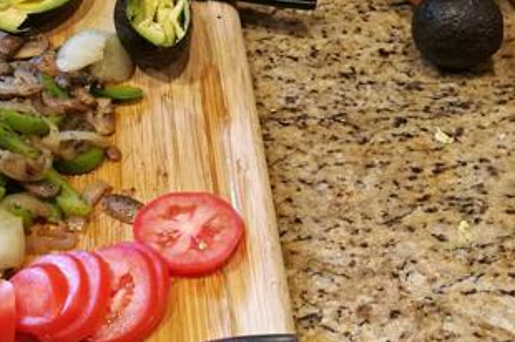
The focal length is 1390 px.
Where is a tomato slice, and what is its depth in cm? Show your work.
Position in the image: (190, 231)
Edges: (133, 221), (241, 239)
Size in the image = sqrt((241 - 133)^2 + (239 - 221)^2) = 109 px
True size: about 6.9 cm
Distance = focal length * true size / size in the image = 1390 * 6.9 / 109 = 88.0 cm
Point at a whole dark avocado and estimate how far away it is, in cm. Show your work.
Position in the image: (457, 29)
Edges: (411, 30), (500, 25)
Size in the image = sqrt((500 - 411)^2 + (30 - 25)^2) = 89 px
True size: about 6.3 cm
Distance = focal length * true size / size in the image = 1390 * 6.3 / 89 = 98.4 cm
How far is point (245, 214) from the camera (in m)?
0.900
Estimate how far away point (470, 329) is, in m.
0.875
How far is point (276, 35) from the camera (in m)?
1.034
